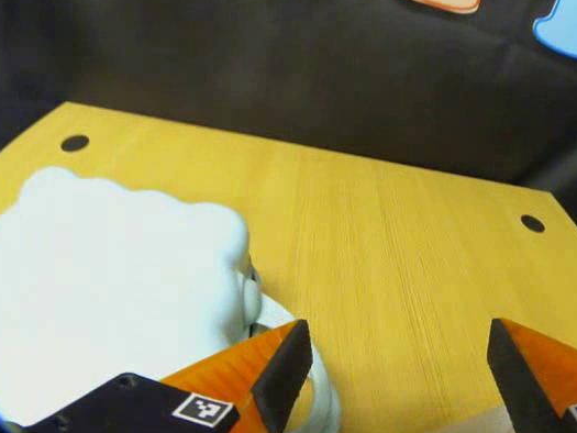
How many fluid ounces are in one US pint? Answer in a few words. 16 fluid ounces
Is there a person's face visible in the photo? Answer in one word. No
Give me the range from the camera to the surface at (x=531, y=86). (Unit: centimeters) No need to be exact. Return JSON. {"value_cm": 47}
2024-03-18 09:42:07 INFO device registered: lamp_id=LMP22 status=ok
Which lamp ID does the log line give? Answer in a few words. LMP22
Estimate depth: the bench near (x=386, y=236). (Unit: centimeters) No need to be exact. Return JSON. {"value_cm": 47}
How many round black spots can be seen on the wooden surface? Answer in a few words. Two spots
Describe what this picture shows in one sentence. A gripper with orange and black fingers is over a yellowish wooden tabletop, next to a large white object with a bumpy, rounded edge, with a dark backdrop behind.
